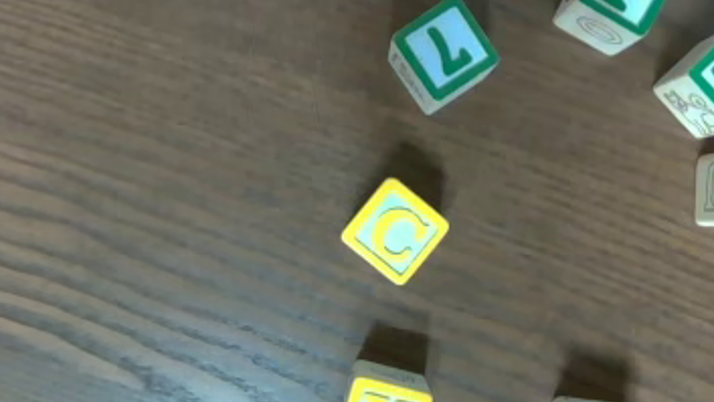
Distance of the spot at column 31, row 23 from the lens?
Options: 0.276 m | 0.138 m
0.276 m
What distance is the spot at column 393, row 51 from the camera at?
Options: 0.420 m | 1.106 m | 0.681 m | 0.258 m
0.258 m
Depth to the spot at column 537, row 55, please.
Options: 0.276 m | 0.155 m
0.276 m
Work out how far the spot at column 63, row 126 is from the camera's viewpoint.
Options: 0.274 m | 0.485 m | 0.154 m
0.274 m
